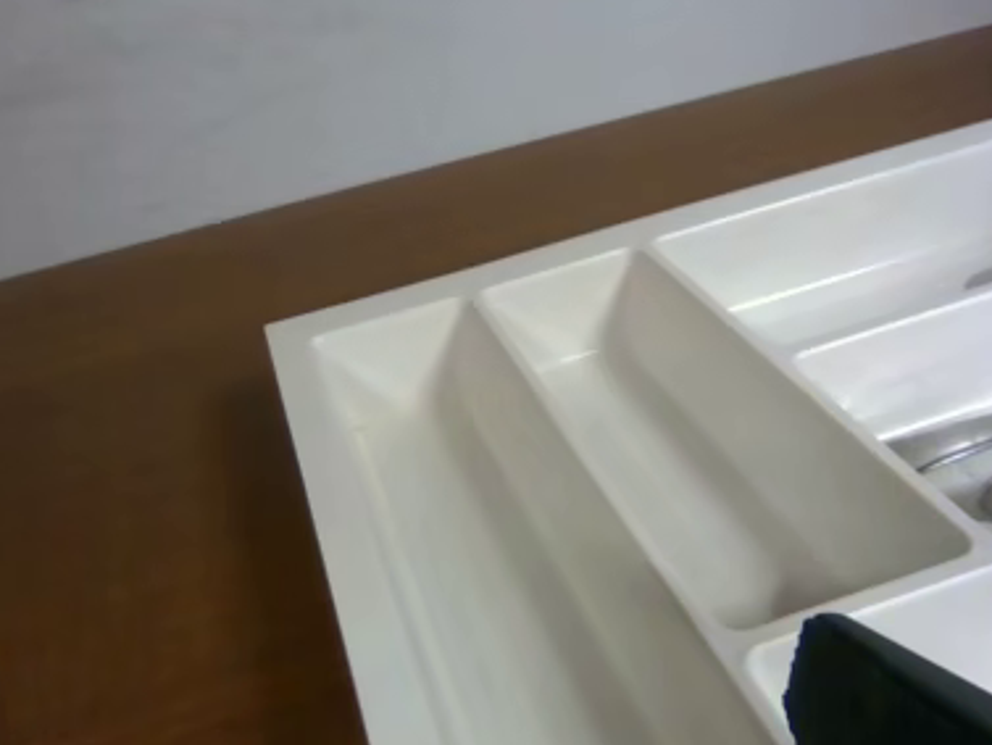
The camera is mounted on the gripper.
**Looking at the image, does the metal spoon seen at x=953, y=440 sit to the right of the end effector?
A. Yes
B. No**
A

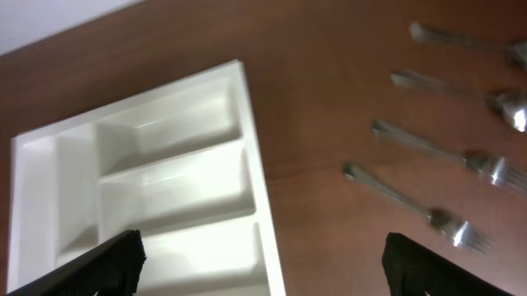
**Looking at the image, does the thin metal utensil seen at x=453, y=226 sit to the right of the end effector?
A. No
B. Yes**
B

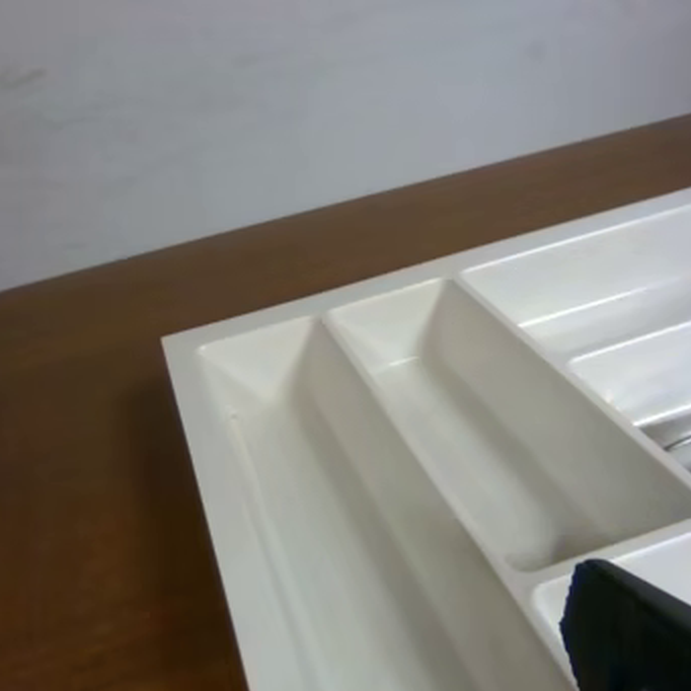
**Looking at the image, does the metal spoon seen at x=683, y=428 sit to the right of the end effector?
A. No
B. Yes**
B

